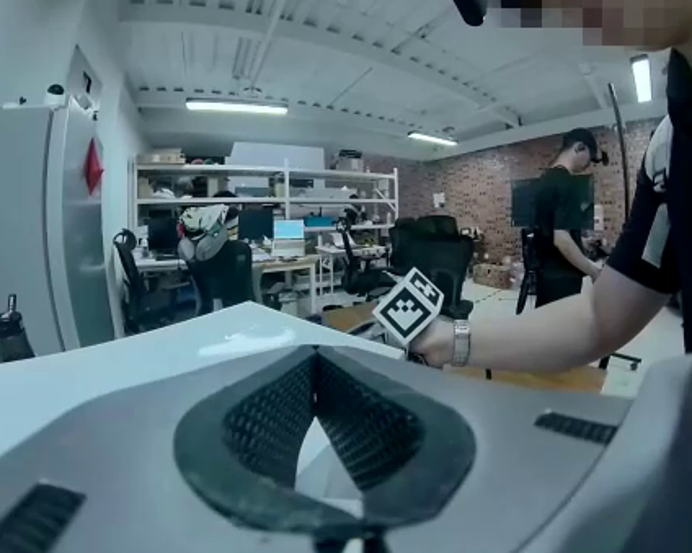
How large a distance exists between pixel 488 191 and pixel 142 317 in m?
5.363

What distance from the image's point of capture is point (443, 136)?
12.543ft

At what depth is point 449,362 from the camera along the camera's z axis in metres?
0.356

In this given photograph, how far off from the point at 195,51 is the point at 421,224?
2.722 metres

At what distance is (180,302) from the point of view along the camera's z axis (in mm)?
1843

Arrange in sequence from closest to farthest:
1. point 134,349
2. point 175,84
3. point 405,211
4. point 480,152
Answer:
point 134,349 → point 175,84 → point 480,152 → point 405,211

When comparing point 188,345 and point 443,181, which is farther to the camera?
point 443,181

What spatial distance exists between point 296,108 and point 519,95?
129.73 inches

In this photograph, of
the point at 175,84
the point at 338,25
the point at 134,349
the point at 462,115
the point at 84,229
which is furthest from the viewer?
the point at 462,115

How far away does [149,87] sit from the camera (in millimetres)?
1880

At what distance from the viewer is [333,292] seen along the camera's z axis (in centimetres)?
340.9

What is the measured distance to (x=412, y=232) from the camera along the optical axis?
1813mm

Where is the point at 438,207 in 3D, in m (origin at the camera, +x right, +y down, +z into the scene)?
(2.014, -1.418, 5.076)

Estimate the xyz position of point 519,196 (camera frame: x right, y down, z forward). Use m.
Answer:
(2.674, -1.094, 3.278)

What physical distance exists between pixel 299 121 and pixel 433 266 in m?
3.163

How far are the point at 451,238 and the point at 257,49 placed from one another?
2521 millimetres

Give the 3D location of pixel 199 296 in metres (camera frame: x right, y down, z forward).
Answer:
(-1.007, 0.168, 1.552)

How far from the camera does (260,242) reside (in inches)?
106.98

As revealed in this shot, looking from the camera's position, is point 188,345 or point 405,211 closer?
point 188,345

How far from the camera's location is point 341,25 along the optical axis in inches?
58.32

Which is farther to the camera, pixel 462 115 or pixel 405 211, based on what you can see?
pixel 405 211

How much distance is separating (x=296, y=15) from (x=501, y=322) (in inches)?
97.59

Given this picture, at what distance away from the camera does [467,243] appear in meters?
1.592
